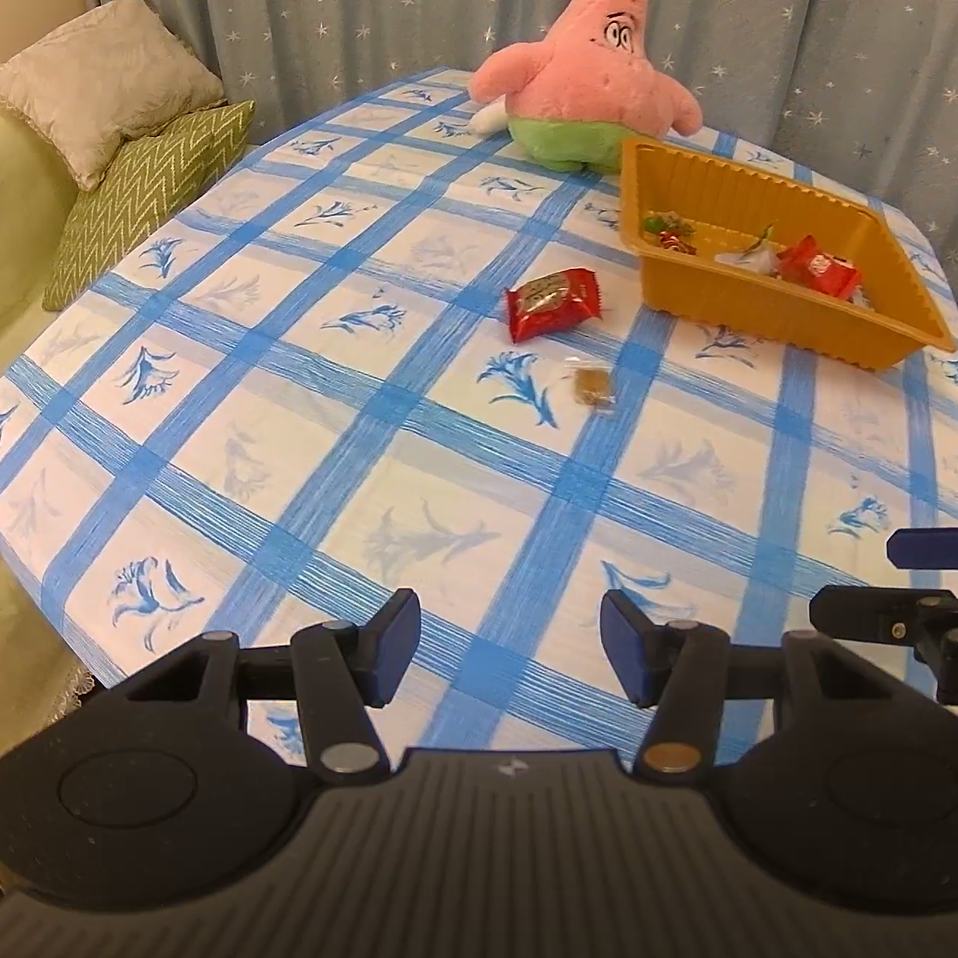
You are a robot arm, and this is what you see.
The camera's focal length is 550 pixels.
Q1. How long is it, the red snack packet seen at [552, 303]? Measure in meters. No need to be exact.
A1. Around 0.06 meters.

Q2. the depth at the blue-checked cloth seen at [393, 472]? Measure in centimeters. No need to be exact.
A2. Around 30 centimeters.

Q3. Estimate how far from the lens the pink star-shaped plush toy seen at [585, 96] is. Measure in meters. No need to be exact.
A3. Around 0.41 meters.

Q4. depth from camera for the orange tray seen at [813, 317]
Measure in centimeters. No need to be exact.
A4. Around 34 centimeters.

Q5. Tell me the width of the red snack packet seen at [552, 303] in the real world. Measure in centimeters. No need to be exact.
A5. Around 4 centimeters.

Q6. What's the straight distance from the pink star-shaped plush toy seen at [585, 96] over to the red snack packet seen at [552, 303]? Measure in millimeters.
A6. Around 244 millimeters.

